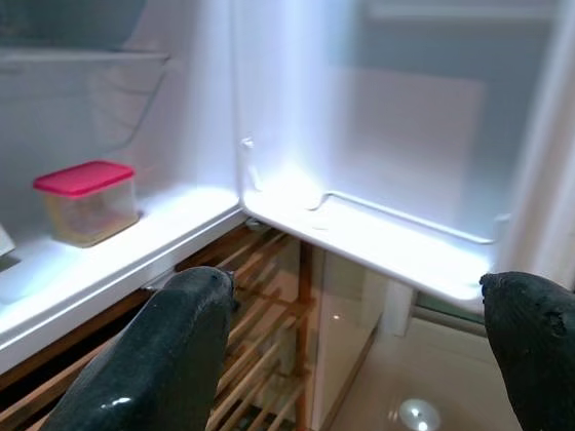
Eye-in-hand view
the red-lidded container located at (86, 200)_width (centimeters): 9.2
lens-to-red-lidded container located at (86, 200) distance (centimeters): 41.1
